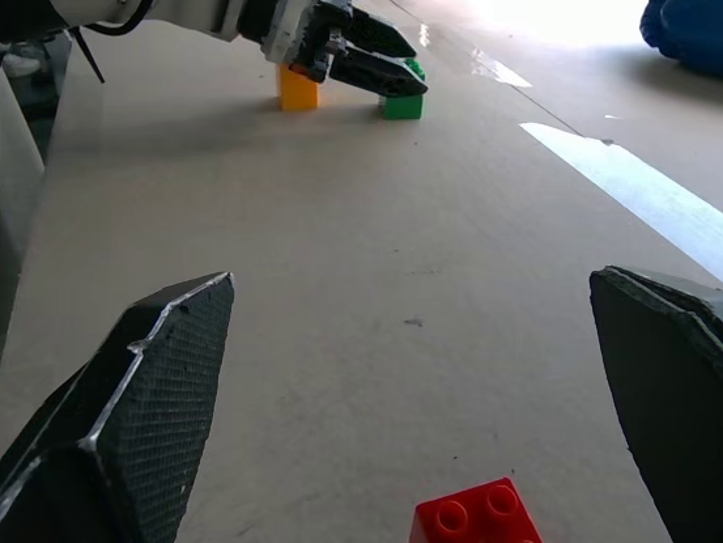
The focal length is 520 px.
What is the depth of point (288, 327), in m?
0.24
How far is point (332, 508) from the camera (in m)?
0.18
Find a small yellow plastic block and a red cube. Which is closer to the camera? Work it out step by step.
Small yellow plastic block: at (297, 90), depth ≈ 41.4 cm
Red cube: at (487, 513), depth ≈ 14.4 cm
Comparison: 14.4 < 41.4
Closer: red cube
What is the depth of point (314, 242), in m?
0.29
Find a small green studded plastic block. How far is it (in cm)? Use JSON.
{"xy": [408, 107], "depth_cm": 40.9}
